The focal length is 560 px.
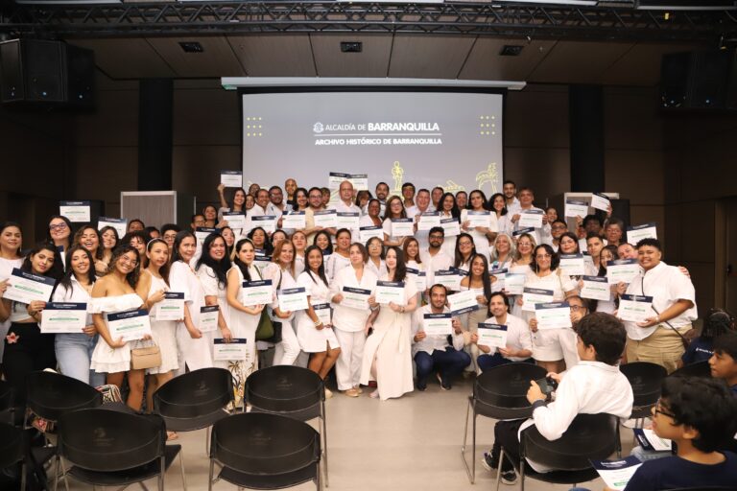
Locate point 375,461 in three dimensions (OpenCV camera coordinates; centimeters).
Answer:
(5, 154, 398)

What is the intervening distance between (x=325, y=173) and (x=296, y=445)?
7.43 metres

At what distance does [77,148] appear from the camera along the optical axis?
35.6 feet

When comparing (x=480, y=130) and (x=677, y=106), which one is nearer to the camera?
(x=677, y=106)

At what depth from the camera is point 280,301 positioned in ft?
17.0

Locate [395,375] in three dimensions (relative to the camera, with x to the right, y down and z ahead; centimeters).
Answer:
(28, 131, 565)

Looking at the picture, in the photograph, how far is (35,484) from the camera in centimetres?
277

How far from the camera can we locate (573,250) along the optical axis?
18.9ft

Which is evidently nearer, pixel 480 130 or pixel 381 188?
pixel 381 188

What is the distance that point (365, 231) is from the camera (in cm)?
642

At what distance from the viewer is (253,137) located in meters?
9.69

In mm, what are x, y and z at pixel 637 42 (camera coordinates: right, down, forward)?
(3753, -2829, 7812)

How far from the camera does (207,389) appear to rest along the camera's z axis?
351 cm

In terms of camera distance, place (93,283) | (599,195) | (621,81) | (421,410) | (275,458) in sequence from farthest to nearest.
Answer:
(621,81)
(599,195)
(421,410)
(93,283)
(275,458)

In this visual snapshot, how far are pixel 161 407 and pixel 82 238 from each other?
2270 mm

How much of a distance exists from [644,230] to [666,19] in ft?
11.3

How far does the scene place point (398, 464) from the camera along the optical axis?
3926 mm

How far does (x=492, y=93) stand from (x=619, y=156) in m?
3.25

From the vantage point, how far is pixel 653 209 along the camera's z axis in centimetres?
1114

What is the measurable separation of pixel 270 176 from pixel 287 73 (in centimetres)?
174

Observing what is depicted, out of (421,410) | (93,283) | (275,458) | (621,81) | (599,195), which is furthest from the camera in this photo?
(621,81)

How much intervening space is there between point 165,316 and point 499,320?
310 cm

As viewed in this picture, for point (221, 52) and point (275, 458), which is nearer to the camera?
point (275, 458)
